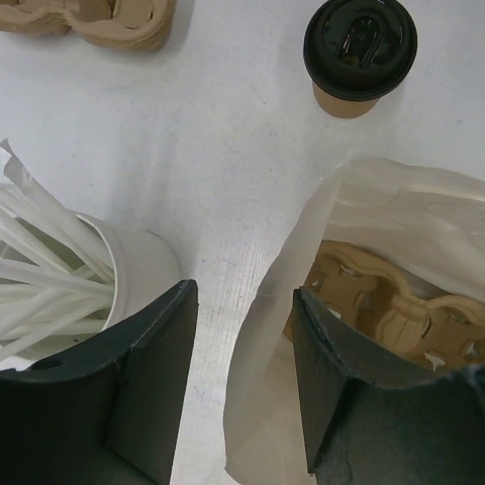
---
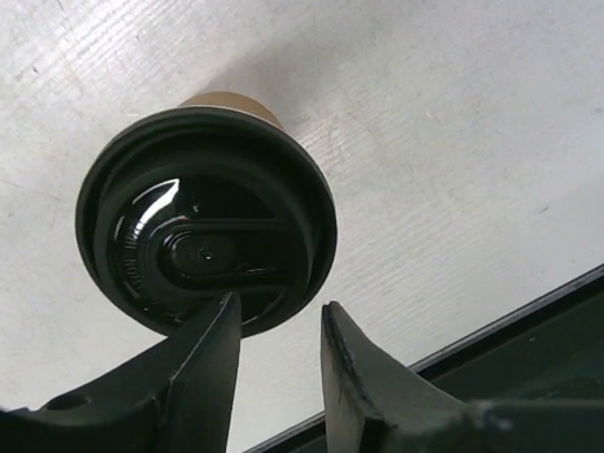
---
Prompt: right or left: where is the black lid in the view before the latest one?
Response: right

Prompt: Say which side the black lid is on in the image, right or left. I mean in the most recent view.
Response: left

